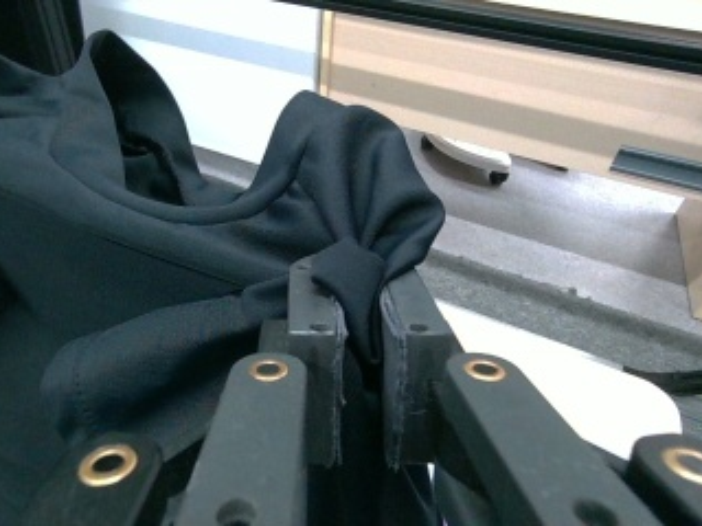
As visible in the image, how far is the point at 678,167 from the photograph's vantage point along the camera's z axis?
1.183m

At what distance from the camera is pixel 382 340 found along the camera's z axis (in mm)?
90

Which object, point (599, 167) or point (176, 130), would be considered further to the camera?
point (599, 167)

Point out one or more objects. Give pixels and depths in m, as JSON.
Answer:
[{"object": "black cloth", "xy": [354, 275], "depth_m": 0.096}]

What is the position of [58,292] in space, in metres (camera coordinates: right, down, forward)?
(-0.103, 0.010, 0.158)

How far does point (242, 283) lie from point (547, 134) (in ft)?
4.209

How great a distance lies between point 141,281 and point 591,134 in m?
1.292

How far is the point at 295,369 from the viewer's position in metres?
0.070

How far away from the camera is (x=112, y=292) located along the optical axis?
0.150 metres

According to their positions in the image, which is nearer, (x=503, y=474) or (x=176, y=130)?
(x=503, y=474)

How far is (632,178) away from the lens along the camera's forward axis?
1238mm

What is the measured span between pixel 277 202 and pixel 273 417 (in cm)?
9.3

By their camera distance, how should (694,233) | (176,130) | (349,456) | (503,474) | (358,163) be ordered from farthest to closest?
(694,233) > (176,130) > (358,163) > (349,456) > (503,474)

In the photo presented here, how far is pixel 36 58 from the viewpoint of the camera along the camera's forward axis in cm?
126.0

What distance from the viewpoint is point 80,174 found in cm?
14.6

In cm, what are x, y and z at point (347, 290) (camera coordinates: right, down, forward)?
(-0.1, 0.5, 9.3)

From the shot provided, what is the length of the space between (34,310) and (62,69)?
1455 millimetres

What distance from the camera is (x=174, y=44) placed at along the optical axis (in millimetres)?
1469
